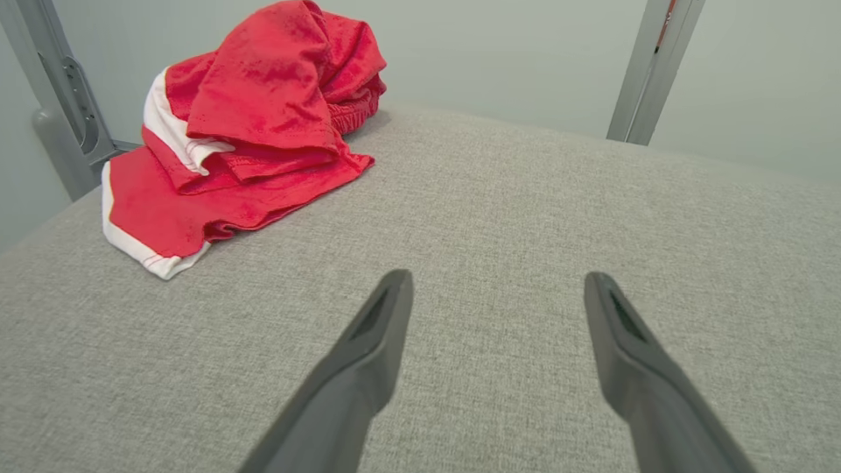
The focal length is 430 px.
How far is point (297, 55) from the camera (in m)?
0.284
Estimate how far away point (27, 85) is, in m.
0.526
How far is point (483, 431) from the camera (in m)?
0.168
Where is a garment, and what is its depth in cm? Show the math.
Location: (254, 106)
Edges: (102, 204), (379, 55)
Size in pixels = √((379 − 102)² + (204 − 55)²) = 315 px
True size ≈ 21.3 cm
Depth = focal length × true size / size in pixels = 430 × 21.3 / 315 = 29.1 cm
